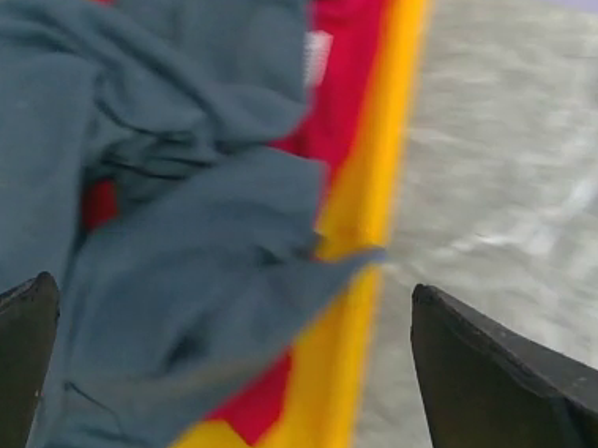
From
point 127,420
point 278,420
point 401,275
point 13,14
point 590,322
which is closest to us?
point 13,14

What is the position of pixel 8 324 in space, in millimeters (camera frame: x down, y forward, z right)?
(20, 118, -57)

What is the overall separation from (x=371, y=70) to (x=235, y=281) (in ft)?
0.426

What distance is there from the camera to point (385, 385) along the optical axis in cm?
36.2

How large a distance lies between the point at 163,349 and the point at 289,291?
0.062 metres

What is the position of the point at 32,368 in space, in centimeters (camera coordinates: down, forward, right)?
(3.1, 13.0, -5.8)

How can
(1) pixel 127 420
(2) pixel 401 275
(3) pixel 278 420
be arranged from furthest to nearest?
(2) pixel 401 275
(3) pixel 278 420
(1) pixel 127 420

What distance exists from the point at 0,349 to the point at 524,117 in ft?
1.142

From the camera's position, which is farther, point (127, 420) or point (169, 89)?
point (127, 420)

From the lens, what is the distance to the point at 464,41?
379mm

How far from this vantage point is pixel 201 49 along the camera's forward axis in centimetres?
29.1

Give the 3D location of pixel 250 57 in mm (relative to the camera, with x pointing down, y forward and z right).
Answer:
(-78, 289, -23)

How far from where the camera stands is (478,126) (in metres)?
0.380

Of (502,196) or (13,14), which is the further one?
(502,196)

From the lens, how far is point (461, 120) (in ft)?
1.239

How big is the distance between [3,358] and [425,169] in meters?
0.294

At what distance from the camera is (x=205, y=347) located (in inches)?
10.84

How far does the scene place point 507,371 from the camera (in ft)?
0.314

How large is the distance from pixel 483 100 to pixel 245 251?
0.196m

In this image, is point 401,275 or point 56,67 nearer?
point 56,67

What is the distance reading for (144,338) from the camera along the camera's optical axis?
0.269 m

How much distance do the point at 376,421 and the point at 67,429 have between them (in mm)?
172

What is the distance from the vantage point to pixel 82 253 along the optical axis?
0.255m
